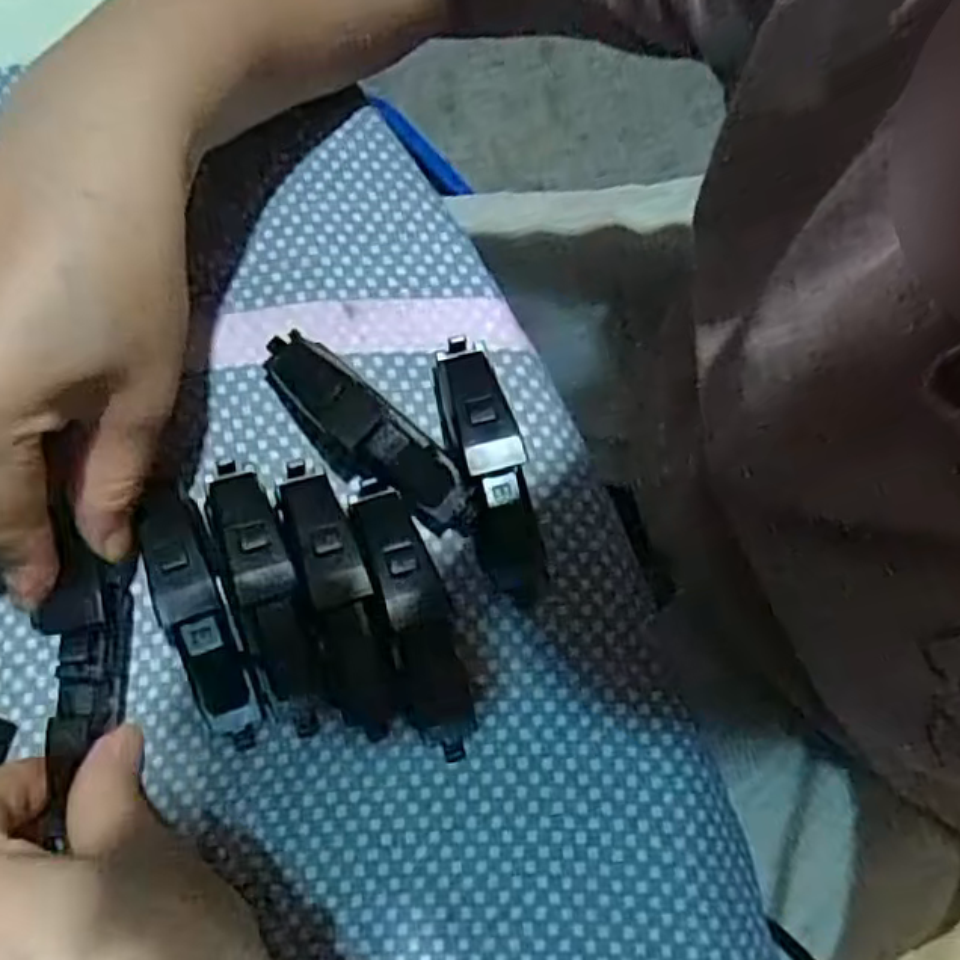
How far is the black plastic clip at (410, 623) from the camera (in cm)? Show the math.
Endpoints: (381, 489), (455, 761)
Physical size ≈ 8.1 cm
Apparent size = √((455 - 381)² + (761 - 489)²) = 282 px
Focal length ≈ 900 px
Depth = focal length · physical size / apparent size = 900 · 8.1 / 282 = 25.9 cm
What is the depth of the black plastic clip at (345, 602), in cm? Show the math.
Endpoints: (304, 465), (376, 739)
Physical size ≈ 8.1 cm
Apparent size = √((376 - 304)² + (739 - 465)²) = 283 px
Depth = focal length · physical size / apparent size = 900 · 8.1 / 283 = 25.8 cm
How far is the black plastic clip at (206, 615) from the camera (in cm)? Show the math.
Endpoints: (155, 487), (240, 748)
Physical size ≈ 7.9 cm
Apparent size = √((240 - 155)² + (748 - 487)²) = 274 px
Depth = focal length · physical size / apparent size = 900 · 7.9 / 274 = 25.9 cm
